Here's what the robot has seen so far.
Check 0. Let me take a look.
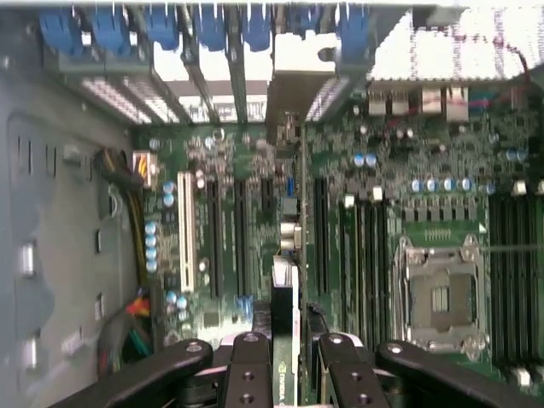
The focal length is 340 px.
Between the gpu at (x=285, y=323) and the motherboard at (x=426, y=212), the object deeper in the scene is the motherboard.
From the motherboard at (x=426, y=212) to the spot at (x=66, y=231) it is 0.25 m.
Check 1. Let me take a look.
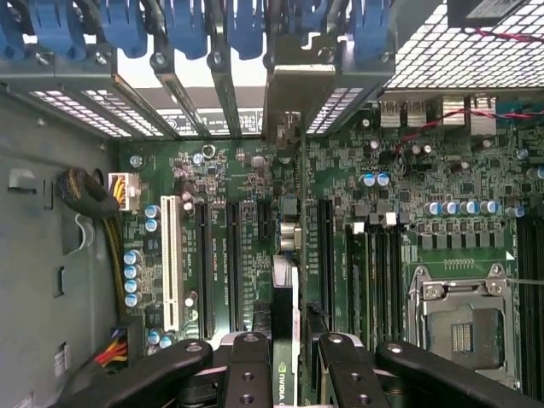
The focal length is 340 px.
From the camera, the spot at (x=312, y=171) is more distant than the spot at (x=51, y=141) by 0.07 m.
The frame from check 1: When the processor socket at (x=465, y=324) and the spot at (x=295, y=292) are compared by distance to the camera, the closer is the spot at (x=295, y=292).
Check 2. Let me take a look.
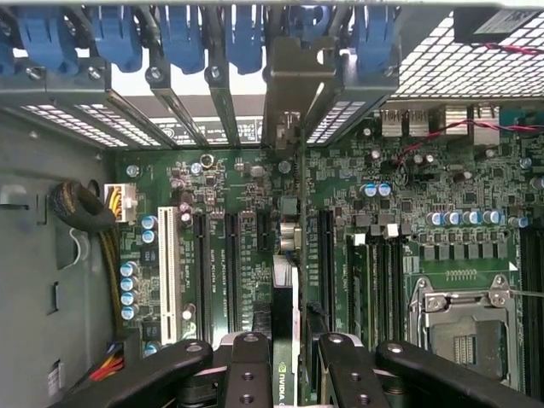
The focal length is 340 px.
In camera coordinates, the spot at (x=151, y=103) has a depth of 0.14 m.
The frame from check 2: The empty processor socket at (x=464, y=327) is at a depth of 0.23 m.
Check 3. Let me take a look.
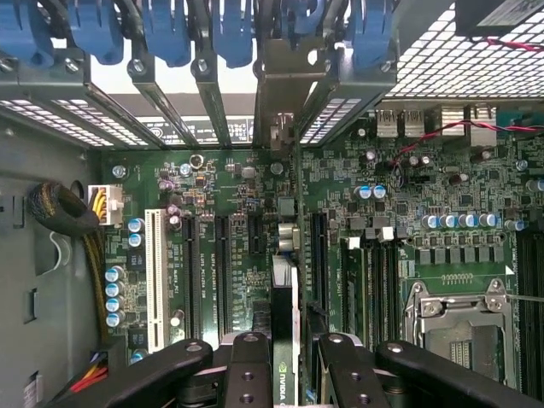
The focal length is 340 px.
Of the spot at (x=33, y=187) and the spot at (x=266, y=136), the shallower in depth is the spot at (x=33, y=187).
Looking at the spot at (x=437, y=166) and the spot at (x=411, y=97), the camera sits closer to the spot at (x=411, y=97).
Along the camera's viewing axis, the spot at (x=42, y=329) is 0.16 m out.
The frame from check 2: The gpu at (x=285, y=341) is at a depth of 0.13 m.
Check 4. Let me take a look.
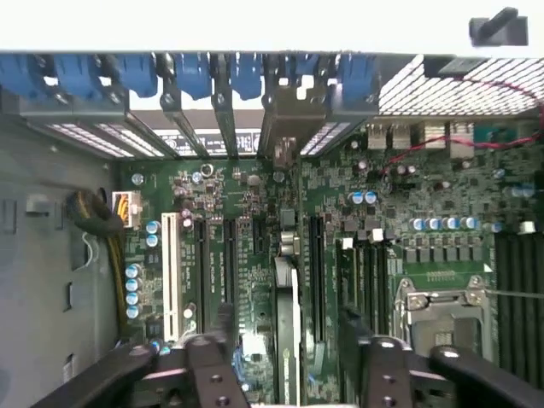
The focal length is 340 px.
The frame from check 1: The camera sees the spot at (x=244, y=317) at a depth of 0.23 m.
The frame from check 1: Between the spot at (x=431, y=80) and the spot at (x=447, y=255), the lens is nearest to the spot at (x=431, y=80).
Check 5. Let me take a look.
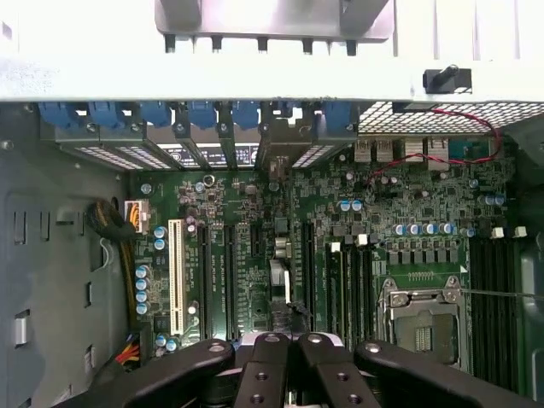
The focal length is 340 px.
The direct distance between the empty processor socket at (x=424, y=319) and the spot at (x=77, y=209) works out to 0.27 m.
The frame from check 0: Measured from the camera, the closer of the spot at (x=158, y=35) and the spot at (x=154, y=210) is the spot at (x=158, y=35).
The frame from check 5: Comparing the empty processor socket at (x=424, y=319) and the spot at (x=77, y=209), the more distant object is the empty processor socket at (x=424, y=319).
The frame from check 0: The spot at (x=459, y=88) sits 0.24 m from the camera.
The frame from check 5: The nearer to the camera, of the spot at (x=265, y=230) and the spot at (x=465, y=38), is the spot at (x=265, y=230).
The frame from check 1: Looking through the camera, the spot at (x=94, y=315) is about 0.20 m away.
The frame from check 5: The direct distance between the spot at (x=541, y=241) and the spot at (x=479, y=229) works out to 0.05 m.
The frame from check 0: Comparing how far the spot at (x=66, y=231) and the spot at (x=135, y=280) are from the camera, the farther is the spot at (x=135, y=280).
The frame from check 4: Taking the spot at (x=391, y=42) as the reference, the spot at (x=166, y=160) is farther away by 0.14 m.
